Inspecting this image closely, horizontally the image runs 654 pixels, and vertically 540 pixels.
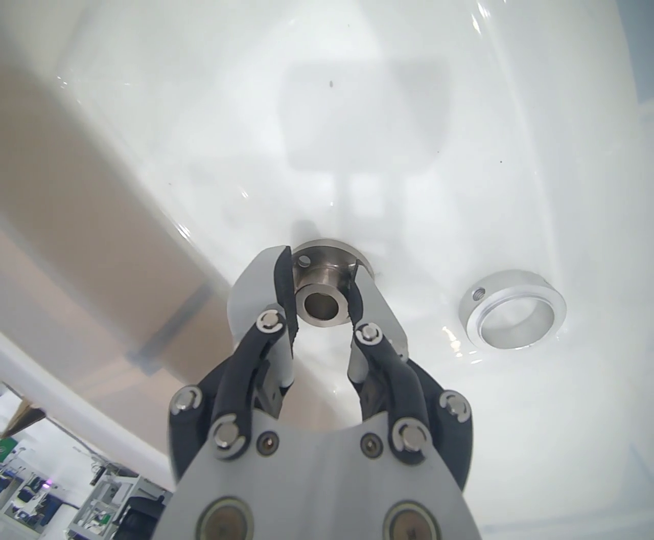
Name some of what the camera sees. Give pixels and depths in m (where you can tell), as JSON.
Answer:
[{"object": "flanged bushing", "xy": [324, 273], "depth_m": 0.131}, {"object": "ring", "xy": [512, 316]}]

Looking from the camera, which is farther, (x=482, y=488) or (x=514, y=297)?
(x=482, y=488)

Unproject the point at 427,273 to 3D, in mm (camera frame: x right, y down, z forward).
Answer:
(61, 0, 135)

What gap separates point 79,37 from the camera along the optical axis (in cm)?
10.0

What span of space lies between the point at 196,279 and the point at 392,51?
151 mm

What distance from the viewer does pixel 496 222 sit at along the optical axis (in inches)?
4.53

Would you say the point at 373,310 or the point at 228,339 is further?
the point at 228,339

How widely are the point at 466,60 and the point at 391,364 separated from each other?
0.12 metres

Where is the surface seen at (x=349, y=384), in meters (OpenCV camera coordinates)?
(0.025, 0.089, 0.196)

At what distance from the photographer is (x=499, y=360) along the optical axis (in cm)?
15.8

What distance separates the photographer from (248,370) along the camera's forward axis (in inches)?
3.02

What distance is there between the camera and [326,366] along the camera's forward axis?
0.19m

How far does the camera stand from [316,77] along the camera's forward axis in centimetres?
9.8

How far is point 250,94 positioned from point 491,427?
28.9cm

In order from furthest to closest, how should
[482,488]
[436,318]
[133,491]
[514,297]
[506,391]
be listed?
[133,491], [482,488], [506,391], [436,318], [514,297]

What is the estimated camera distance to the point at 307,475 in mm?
52

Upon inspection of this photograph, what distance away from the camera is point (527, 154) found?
0.10 meters

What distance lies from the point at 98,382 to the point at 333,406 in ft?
0.55
